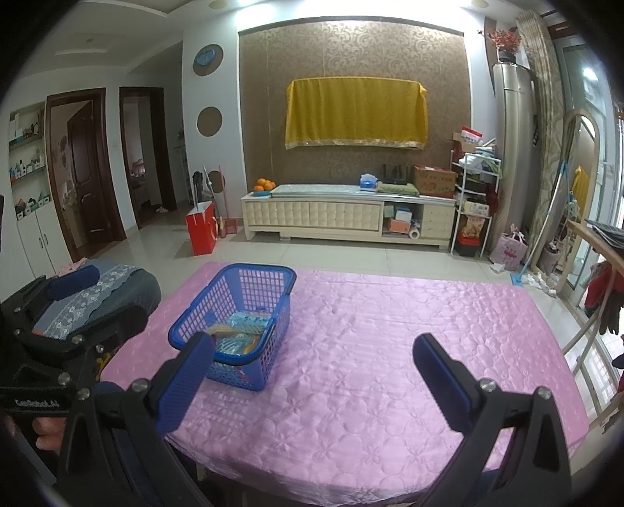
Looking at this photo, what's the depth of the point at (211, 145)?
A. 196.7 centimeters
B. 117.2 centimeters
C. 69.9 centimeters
A
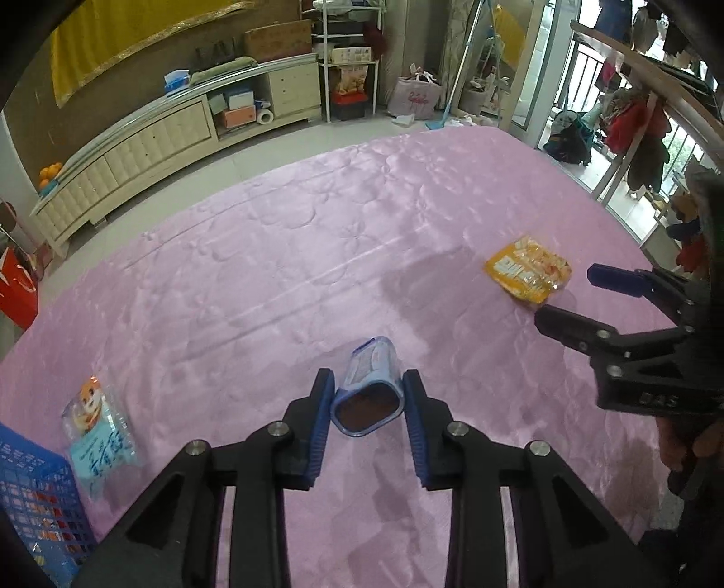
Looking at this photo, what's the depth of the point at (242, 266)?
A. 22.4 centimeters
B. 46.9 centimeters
A
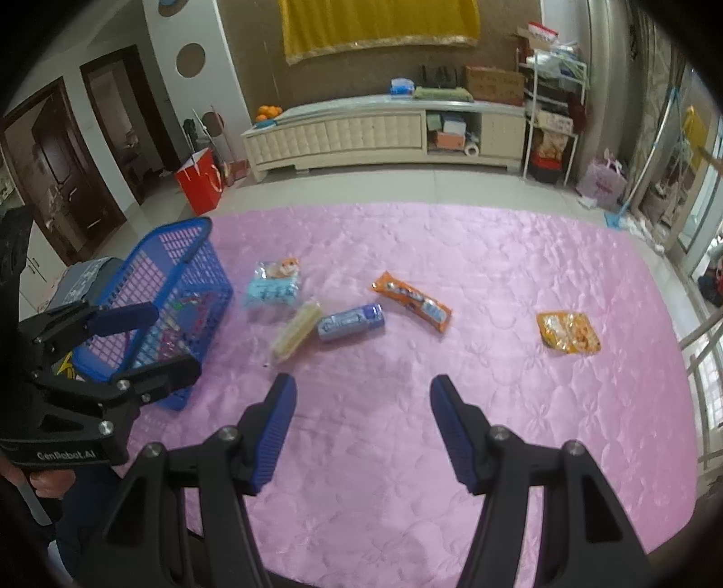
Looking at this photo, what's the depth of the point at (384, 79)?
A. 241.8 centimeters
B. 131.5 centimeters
B
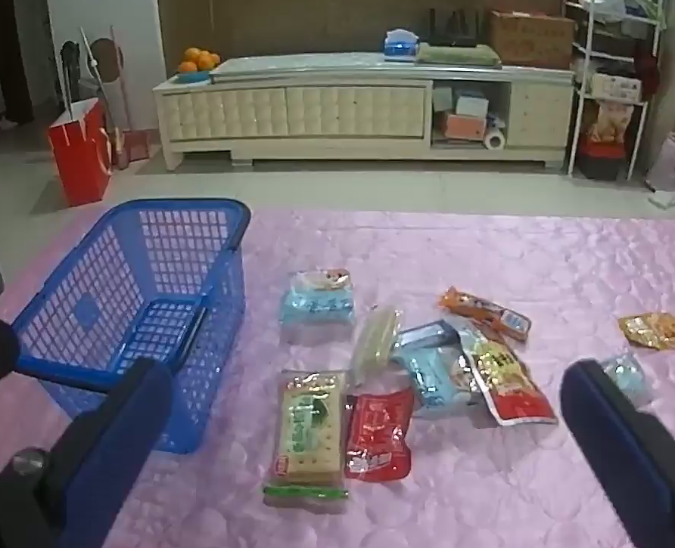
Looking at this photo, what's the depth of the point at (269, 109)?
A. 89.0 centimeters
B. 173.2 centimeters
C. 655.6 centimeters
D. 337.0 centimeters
B
